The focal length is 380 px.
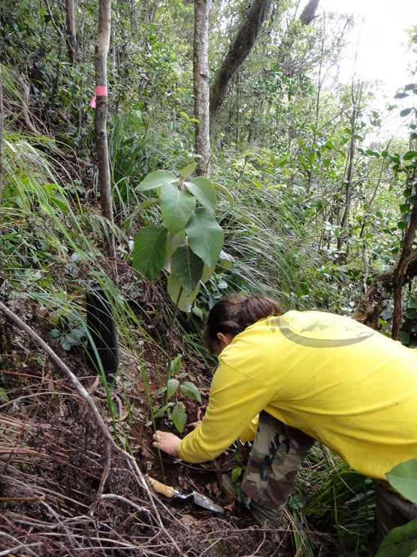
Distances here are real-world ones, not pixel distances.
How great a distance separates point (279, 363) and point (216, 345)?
482 mm

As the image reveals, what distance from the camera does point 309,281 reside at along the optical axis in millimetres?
3586

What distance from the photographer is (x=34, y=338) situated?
1015 millimetres

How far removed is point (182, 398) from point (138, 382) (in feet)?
1.03

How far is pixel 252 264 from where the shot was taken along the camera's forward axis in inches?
129

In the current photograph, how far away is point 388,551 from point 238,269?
214 centimetres

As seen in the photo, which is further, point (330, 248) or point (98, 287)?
point (330, 248)

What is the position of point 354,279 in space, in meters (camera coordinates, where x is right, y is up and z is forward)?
(1.56, -0.01, 4.07)

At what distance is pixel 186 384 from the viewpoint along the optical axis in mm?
1855

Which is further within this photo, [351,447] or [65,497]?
[351,447]

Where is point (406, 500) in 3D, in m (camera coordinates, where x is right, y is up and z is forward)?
(0.76, -0.85, 1.46)

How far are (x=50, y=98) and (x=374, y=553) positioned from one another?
4.26 m

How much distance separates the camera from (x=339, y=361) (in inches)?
57.4

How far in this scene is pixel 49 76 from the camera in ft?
12.4

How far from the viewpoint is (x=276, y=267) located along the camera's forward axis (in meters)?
3.38

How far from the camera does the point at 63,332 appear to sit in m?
1.76

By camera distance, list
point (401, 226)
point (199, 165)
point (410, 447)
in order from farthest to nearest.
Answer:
point (199, 165), point (401, 226), point (410, 447)

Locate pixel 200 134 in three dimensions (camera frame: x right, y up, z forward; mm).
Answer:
(-86, 1492, 3953)

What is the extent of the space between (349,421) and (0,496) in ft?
3.84

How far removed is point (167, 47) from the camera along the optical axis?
5.32 metres

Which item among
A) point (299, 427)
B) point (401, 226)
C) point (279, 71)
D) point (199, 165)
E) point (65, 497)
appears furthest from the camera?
point (279, 71)

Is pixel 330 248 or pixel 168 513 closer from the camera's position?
pixel 168 513

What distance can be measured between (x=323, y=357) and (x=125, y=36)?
520 centimetres
